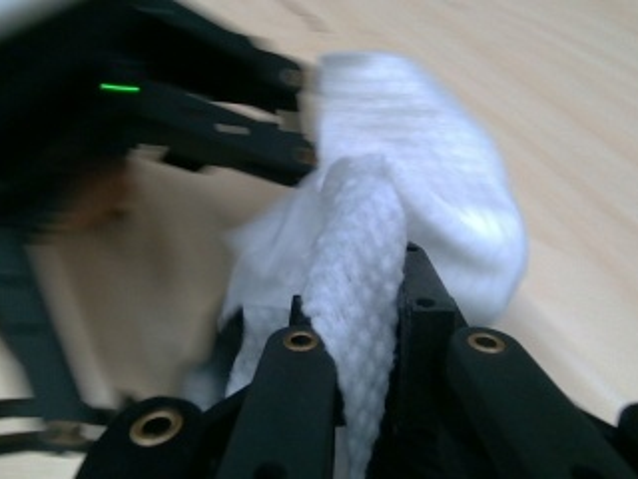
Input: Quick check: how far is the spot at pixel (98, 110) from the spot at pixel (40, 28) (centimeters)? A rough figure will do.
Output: Roughly 2cm
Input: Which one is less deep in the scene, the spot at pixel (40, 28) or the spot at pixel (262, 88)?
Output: The spot at pixel (40, 28)
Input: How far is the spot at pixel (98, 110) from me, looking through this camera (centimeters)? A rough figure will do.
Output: Roughly 10cm
